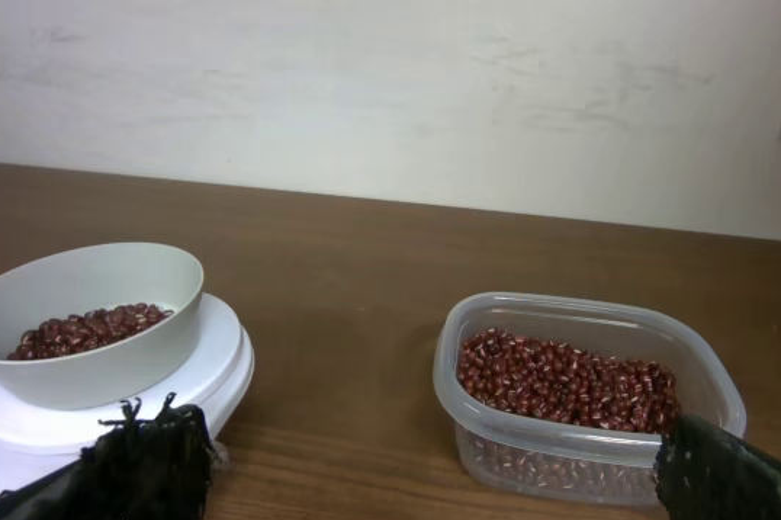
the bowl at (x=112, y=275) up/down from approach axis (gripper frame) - 7 centimetres down
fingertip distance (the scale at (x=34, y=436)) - 26 centimetres
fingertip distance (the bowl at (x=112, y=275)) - 32 centimetres
